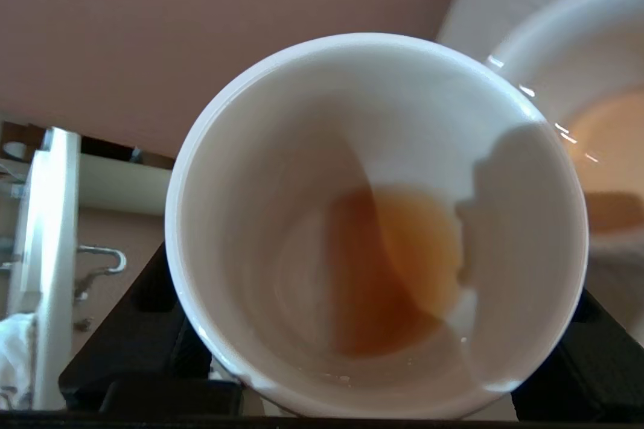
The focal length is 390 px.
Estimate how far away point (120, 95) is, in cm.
36.4
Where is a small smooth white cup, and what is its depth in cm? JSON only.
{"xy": [363, 107], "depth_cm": 10.4}
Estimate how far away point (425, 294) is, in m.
0.126
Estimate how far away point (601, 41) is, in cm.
17.0
